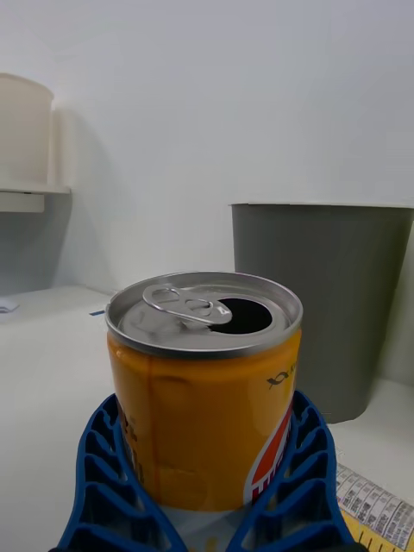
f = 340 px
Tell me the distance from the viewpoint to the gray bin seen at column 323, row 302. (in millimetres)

321 millimetres

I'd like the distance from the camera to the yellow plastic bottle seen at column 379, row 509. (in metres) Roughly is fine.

0.18 metres

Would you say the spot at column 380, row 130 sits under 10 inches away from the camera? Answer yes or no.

No

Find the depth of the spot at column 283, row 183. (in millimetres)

507 millimetres

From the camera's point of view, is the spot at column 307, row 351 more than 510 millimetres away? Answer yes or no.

No

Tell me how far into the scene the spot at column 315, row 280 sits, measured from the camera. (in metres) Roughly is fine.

0.32 metres

